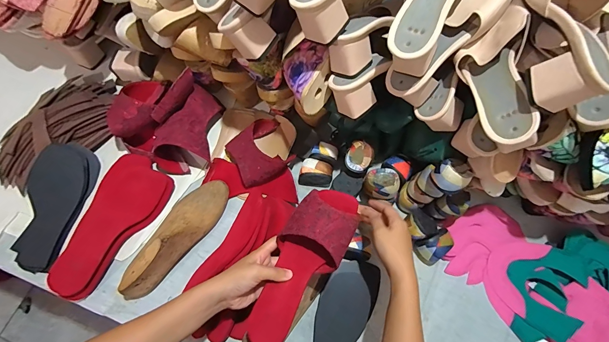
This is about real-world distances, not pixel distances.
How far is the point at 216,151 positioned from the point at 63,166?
265 mm

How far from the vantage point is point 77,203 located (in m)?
0.576

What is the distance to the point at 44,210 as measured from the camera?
1.863 feet

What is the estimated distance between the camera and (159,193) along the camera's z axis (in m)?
0.585

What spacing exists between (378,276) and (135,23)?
624 mm

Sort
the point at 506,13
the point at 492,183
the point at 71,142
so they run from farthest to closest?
1. the point at 71,142
2. the point at 492,183
3. the point at 506,13

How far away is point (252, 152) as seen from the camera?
579 mm

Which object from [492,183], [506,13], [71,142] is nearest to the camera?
[506,13]

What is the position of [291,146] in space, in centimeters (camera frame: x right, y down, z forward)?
(-2.6, -4.7, 61.1)

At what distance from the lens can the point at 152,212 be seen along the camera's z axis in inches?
22.85

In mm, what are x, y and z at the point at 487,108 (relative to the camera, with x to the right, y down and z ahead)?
(236, -81, 406)

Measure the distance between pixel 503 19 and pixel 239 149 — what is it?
453mm

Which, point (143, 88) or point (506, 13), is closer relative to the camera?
point (506, 13)

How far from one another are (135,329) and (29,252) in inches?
13.02

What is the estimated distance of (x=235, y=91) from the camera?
60.7 cm

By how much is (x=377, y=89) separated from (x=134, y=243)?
0.504m

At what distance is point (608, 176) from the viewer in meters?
0.401

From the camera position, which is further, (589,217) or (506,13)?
(589,217)

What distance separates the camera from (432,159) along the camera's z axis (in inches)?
20.77

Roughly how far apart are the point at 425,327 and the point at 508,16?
1.615ft

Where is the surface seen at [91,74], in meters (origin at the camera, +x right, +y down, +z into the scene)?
(-0.469, -0.213, 0.692)

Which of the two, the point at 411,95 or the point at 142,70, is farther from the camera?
the point at 142,70

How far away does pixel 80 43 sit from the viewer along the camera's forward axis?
2.139 ft
